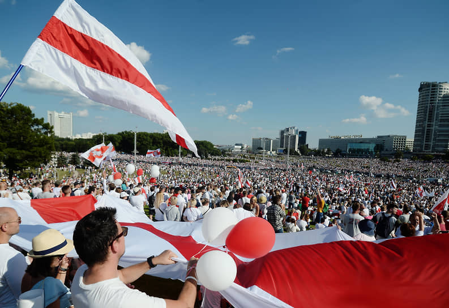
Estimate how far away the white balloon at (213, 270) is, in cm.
164.6
